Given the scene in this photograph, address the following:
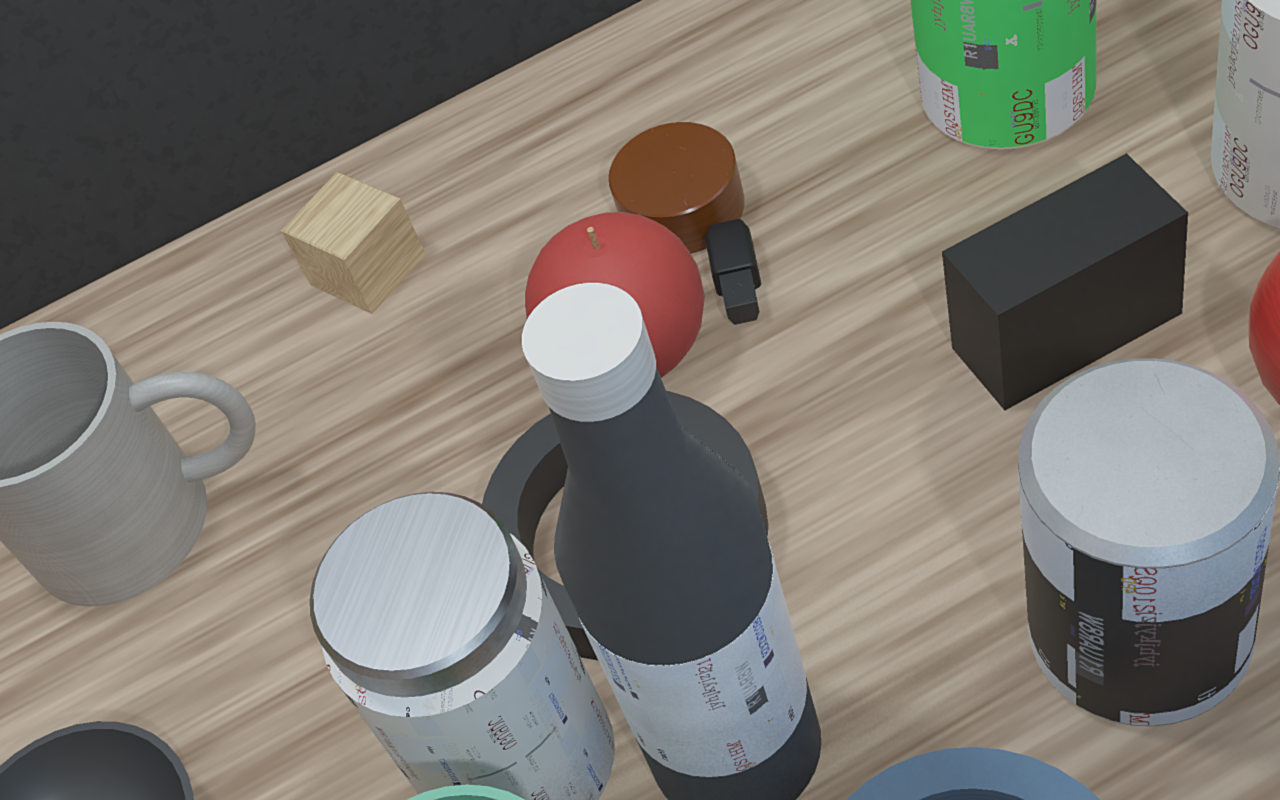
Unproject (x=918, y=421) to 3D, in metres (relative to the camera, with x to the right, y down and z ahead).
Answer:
(0.106, 0.008, 0.675)

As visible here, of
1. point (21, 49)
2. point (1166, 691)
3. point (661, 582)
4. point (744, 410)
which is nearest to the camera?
point (661, 582)

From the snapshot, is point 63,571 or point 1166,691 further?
point 63,571

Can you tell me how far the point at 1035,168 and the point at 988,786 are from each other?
288 millimetres

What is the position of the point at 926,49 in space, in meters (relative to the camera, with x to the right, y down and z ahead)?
(0.117, -0.143, 0.724)

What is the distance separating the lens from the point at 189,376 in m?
0.666

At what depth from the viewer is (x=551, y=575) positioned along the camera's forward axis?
0.668m

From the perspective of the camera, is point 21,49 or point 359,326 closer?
point 359,326

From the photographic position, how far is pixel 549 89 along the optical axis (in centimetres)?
82.8

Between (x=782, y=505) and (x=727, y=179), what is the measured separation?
0.488 ft

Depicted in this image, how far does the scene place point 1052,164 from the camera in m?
0.737

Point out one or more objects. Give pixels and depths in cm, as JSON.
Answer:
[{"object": "bottle", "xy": [669, 565], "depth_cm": 47.4}, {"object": "jar", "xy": [459, 652], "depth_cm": 50.5}]

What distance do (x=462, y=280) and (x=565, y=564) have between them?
29.5 centimetres

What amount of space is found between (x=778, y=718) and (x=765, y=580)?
0.218ft

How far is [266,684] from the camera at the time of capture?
2.181 feet

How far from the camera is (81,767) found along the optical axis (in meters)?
0.644

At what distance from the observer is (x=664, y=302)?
0.669 metres

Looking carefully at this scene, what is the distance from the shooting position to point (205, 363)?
2.523 feet
